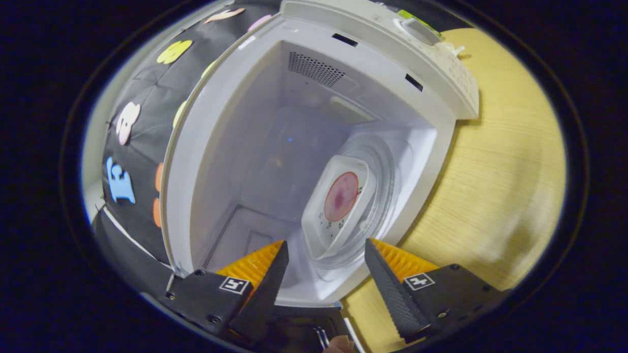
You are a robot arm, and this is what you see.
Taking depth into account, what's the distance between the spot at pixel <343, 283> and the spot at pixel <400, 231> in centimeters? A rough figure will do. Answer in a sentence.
Measured in 3D, the distance from the spot at pixel <343, 283> to the spot at pixel <400, 231> is 10 cm.

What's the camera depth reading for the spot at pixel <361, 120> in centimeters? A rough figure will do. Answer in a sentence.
The range from the camera to the spot at pixel <361, 120> is 23 cm.

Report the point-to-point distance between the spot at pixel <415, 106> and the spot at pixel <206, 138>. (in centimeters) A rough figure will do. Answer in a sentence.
The real-world distance between the spot at pixel <415, 106> and the spot at pixel <206, 138> is approximately 17 cm.

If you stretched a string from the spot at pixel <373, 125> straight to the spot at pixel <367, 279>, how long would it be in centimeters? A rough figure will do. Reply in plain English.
Straight-line distance, the spot at pixel <373, 125> to the spot at pixel <367, 279>: 26 cm.

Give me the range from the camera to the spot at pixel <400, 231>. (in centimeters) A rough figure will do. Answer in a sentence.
The depth of the spot at pixel <400, 231> is 15 cm.

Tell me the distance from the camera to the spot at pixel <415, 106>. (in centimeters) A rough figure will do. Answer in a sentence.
The spot at pixel <415, 106> sits 11 cm from the camera.

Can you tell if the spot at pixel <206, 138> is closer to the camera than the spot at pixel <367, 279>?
yes

